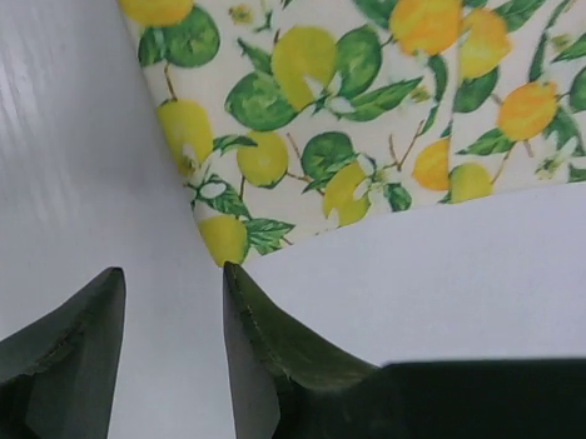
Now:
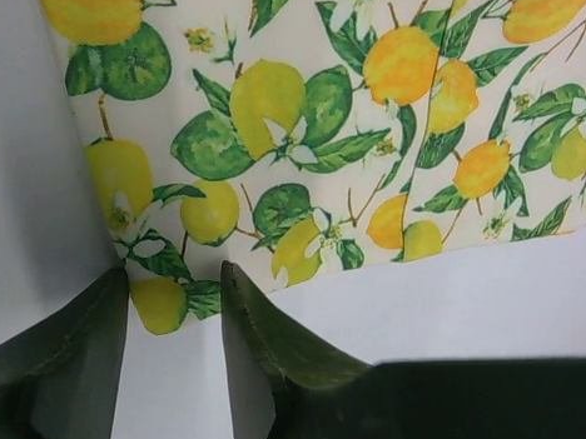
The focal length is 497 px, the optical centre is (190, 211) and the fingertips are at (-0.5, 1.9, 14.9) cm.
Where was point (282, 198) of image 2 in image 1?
[326, 145]
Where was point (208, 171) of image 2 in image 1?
[258, 124]
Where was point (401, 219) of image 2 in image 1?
[445, 162]
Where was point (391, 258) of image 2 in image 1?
[438, 200]
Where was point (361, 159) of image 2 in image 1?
[397, 107]
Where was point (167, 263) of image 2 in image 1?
[229, 203]
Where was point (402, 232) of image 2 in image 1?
[448, 174]
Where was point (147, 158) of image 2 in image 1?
[206, 114]
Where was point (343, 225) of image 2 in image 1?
[388, 170]
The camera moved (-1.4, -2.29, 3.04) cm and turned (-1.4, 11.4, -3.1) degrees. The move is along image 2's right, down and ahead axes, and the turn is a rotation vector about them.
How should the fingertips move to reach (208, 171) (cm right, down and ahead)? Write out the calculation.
Same point in image 1: (258, 124)
Lens distortion: small
Corrected for the turn = (258, 124) rotated by (1.4, -11.4, 3.1) degrees = (164, 113)
Parallax in y = 113 - 171 = -58 px
Pixels from centre = 113 - 211 = -98 px
Depth = (focal length * move down - pixels from centre * move ahead) / parallax = (497 * (-2.29) - (-98) * 3.04) / (-58) = (-1138.13 - (-297.92)) / (-58) = -840.21 / (-58) = 14.5 cm
Right of the camera = (x - centre x) * depth / focal length = (208 - 190) * 14.5 / 497 = 0.5 cm
Down from the camera = (y - centre y) * depth / focal length = (171 - 211) * 14.5 / 497 = -1.2 cm
Offset = (right, down, depth) - fingertips = (0.5, -1.2, 14.5) - (-0.5, 1.9, 14.9) = (1.0, -3.1, -0.4) cm
Between the fingers? no
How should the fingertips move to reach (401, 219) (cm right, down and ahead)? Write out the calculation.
Same point in image 1: (445, 162)
Lens distortion: small
Corrected for the turn = (445, 162) rotated by (1.4, -11.4, 3.1) degrees = (333, 164)
Parallax in x = 333 - 401 = -68 px
Pixels from centre = 333 - 190 = 143 px
Depth = (focal length * move right - pixels from centre * move ahead) / parallax = (497 * (-1.4) - 143 * 3.04) / (-68) = (-695.8 - 434.72) / (-68) = -1130.52 / (-68) = 16.6 cm
Right of the camera = (x - centre x) * depth / focal length = (401 - 190) * 16.6 / 497 = 7.0 cm
Down from the camera = (y - centre y) * depth / focal length = (219 - 211) * 16.6 / 497 = 0.3 cm
Offset = (right, down, depth) - fingertips = (7.0, 0.3, 16.6) - (-0.5, 1.9, 14.9) = (7.5, -1.6, 1.7) cm
Between the fingers? no
